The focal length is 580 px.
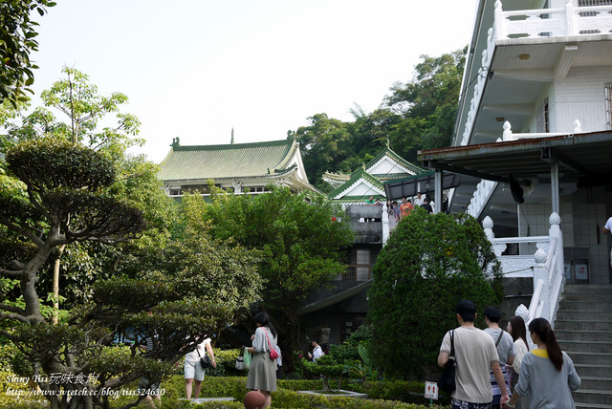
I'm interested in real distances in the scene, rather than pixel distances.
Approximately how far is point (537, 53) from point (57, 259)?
1115cm

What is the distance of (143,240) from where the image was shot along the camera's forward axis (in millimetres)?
15898

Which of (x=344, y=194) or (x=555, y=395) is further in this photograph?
(x=344, y=194)

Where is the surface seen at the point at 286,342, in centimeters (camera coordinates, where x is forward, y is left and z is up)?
(2195, 74, -519)

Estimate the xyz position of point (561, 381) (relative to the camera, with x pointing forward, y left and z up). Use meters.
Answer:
(4.79, -2.10, -1.45)

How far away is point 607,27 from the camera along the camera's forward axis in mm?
12383

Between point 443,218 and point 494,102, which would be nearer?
point 443,218

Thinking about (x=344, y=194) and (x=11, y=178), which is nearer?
(x=11, y=178)

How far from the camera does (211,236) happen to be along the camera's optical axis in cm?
2127

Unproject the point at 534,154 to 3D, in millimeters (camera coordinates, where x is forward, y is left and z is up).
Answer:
(10977, -4287, 944)

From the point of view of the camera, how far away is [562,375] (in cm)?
480

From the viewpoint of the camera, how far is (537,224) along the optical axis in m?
14.6

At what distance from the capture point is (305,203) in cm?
2188

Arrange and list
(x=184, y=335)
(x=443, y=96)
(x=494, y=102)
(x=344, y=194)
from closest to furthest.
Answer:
1. (x=184, y=335)
2. (x=494, y=102)
3. (x=344, y=194)
4. (x=443, y=96)

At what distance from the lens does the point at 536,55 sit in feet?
42.9

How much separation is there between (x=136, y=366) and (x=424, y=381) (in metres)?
4.98

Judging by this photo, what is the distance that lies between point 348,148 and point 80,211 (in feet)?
165

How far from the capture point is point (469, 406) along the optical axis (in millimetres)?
5117

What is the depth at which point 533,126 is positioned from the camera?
627 inches

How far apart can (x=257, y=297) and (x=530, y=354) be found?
1372cm

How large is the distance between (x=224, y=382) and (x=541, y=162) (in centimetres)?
858

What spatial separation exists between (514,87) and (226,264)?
949 cm

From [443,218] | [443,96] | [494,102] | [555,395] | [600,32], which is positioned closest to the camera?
[555,395]
